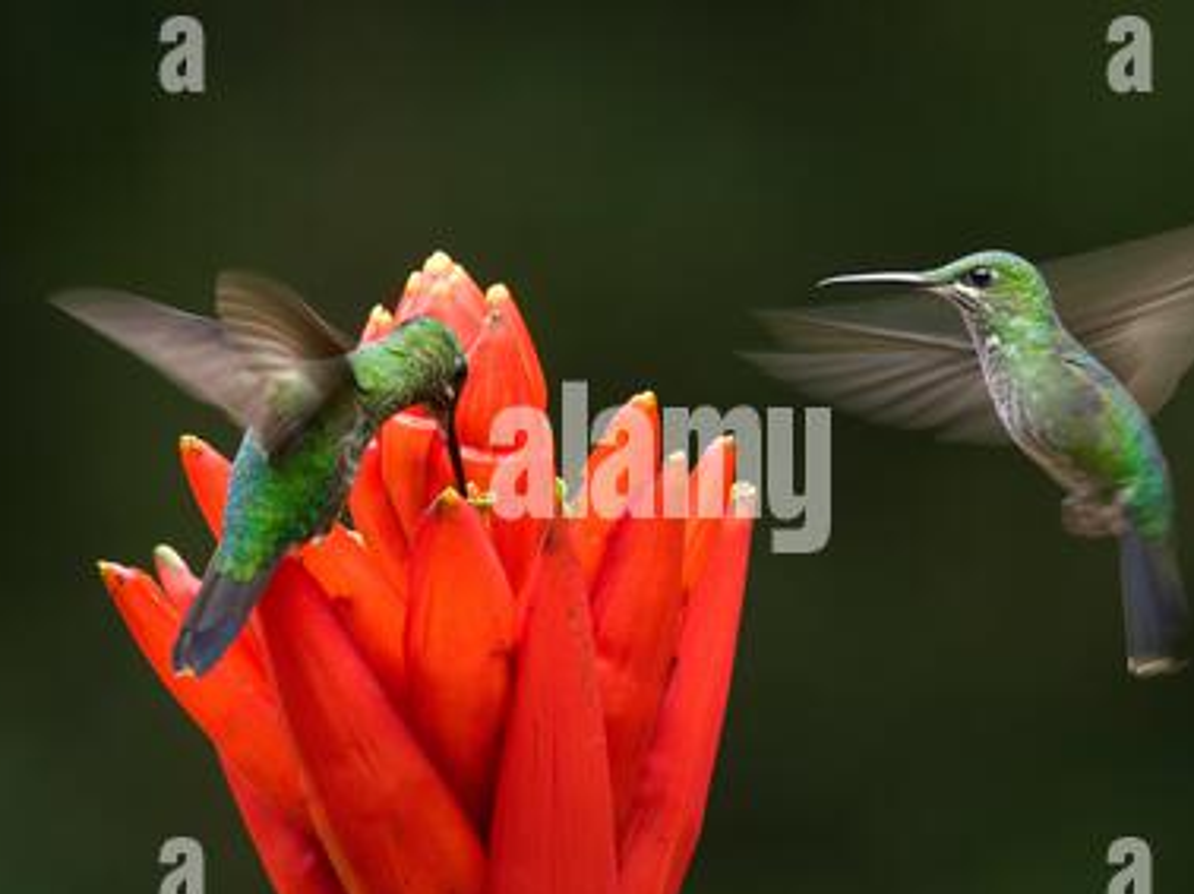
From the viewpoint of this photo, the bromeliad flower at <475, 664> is 71.2 centimetres away.
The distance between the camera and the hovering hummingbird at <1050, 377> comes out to 81.8 centimetres.
